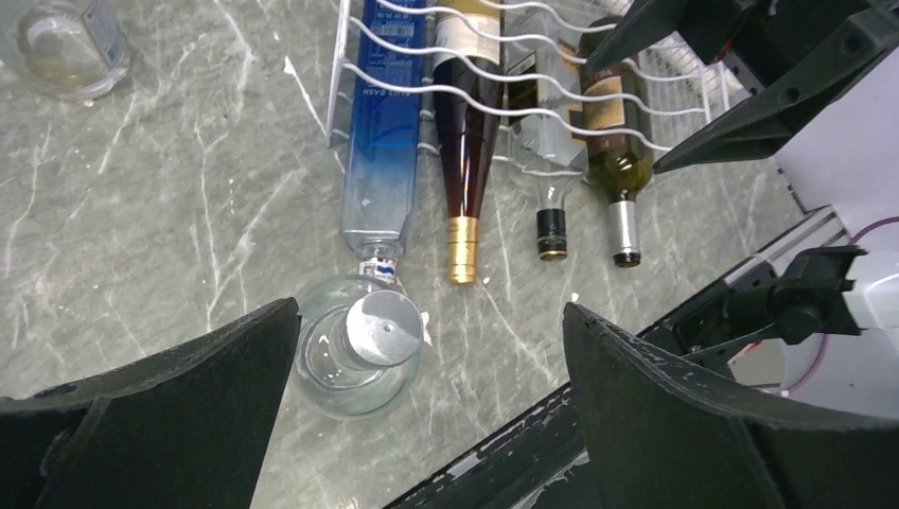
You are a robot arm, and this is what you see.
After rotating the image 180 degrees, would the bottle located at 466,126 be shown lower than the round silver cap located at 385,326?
yes
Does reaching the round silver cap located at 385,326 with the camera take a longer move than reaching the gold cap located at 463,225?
no
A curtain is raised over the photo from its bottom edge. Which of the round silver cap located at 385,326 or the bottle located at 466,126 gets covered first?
the round silver cap
